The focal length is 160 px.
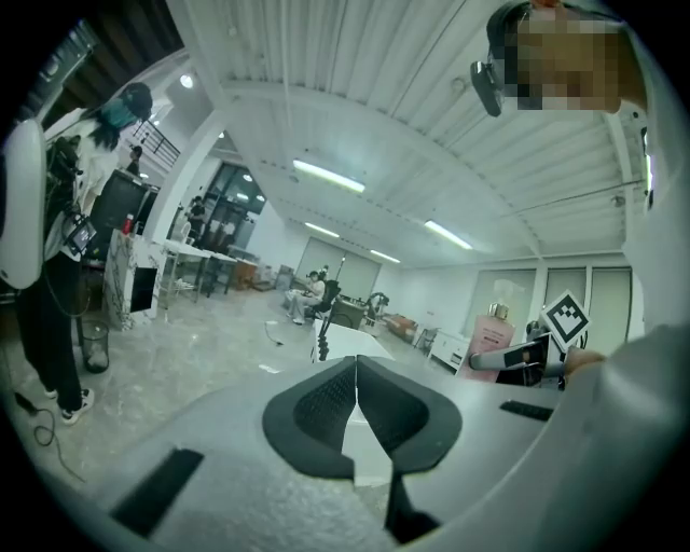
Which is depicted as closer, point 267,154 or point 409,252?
point 267,154

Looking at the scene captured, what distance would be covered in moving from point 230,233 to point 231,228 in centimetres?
27.0

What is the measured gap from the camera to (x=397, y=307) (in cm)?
634.9

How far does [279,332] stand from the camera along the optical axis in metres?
2.394

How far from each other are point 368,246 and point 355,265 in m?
0.950

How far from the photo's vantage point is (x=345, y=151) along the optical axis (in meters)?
2.093

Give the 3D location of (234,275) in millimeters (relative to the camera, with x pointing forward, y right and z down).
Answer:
(3788, -3061, -21)

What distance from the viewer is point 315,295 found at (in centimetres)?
347.2

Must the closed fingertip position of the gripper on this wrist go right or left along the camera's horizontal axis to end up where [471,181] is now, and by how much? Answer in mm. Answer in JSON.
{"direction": "right", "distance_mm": 1561}

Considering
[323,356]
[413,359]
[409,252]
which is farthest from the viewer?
[409,252]

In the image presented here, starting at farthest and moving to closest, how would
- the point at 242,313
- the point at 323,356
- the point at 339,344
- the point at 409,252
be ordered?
1. the point at 409,252
2. the point at 242,313
3. the point at 339,344
4. the point at 323,356

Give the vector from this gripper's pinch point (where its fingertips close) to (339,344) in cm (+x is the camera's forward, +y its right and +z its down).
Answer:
(175.7, -14.1, 76.7)

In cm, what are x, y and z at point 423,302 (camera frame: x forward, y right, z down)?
(527.3, 249.7, 89.8)

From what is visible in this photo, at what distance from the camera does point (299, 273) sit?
6.307 m

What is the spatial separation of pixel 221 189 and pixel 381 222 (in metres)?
8.097

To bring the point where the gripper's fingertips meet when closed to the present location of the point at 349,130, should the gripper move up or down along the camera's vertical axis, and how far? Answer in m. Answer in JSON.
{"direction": "up", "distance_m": 1.947}

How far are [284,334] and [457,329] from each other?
409.4cm

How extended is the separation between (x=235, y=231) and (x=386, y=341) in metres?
7.524

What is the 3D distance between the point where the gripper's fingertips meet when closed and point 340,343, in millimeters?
1922

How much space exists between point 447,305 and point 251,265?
222.05 inches

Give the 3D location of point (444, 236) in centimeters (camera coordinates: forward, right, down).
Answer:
(343.7, 220.1, -92.5)

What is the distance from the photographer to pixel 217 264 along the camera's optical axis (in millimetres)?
2530

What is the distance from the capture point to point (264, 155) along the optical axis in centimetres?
260.4

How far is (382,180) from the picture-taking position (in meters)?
2.504

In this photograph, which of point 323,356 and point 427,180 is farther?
point 427,180

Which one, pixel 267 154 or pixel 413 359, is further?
pixel 413 359

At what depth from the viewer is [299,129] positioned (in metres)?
1.845
